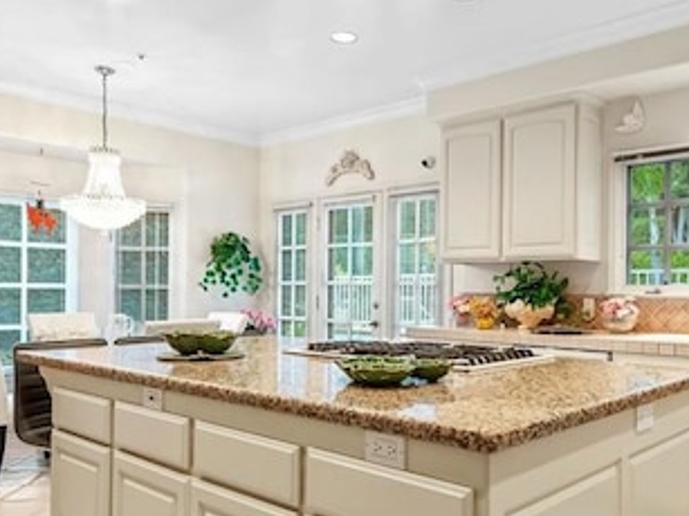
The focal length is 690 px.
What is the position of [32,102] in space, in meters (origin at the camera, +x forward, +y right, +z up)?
(5.48, -2.27, 1.14)

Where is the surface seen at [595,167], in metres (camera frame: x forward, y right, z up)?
(4.20, 1.57, 0.56)

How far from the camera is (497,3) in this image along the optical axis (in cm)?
359

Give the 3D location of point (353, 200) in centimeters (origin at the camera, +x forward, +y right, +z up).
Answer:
(599, 10, 48)

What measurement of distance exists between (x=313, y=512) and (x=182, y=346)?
1152 millimetres

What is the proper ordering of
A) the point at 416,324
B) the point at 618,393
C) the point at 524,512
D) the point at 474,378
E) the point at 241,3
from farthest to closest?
the point at 416,324 → the point at 241,3 → the point at 474,378 → the point at 618,393 → the point at 524,512

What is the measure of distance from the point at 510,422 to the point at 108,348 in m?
2.10

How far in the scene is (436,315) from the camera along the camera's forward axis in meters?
5.36

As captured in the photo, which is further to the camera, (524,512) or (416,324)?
(416,324)

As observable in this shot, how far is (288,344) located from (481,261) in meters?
1.96

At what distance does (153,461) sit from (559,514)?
1.23 meters

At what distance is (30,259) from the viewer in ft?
19.9

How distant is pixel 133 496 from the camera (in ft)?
7.14

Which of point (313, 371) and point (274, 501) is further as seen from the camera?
point (313, 371)

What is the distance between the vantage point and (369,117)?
582cm

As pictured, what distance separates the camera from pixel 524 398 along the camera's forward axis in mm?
1624

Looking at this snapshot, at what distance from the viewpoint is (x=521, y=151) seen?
434 cm

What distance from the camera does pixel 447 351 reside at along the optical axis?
2.48 metres

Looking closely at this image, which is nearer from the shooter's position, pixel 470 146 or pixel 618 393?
pixel 618 393

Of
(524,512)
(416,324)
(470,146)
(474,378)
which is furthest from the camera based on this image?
(416,324)

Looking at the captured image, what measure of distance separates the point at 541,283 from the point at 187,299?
3.34 m

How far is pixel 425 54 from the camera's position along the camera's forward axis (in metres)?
4.47

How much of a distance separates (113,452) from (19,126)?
3831 mm
